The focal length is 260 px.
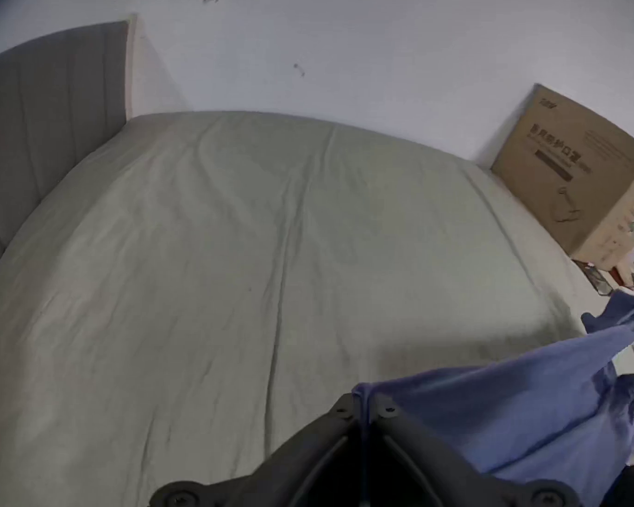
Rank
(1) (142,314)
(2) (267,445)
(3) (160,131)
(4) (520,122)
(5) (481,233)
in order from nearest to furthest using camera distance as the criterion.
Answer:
(2) (267,445) → (1) (142,314) → (5) (481,233) → (3) (160,131) → (4) (520,122)

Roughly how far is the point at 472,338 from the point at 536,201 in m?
0.850

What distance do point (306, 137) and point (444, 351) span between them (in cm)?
63.4

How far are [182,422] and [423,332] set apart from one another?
0.925 ft

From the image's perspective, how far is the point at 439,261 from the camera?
40.3cm

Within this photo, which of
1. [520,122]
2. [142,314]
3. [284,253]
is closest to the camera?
[142,314]

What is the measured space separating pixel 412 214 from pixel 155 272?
0.452m

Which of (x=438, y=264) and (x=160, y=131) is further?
(x=160, y=131)

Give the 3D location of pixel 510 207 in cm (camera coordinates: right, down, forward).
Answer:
(63.8, -17.9, 72.0)

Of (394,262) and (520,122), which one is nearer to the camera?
(394,262)

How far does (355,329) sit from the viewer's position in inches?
11.19

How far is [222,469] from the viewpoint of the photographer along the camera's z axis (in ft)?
0.526

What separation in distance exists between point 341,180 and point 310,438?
0.514 meters

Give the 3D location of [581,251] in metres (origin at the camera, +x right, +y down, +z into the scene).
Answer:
(0.885, -0.042, 0.581)

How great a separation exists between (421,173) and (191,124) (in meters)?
0.679

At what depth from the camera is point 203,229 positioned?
0.362 metres

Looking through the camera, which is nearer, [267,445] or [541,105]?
[267,445]

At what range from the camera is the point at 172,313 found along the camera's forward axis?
260mm

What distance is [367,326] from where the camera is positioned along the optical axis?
290mm

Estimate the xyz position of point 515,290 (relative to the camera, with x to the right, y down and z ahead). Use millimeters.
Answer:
(370, 61, 394)

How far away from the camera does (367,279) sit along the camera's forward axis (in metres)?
0.344

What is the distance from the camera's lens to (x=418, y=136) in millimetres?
932

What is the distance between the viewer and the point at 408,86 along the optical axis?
0.792 metres
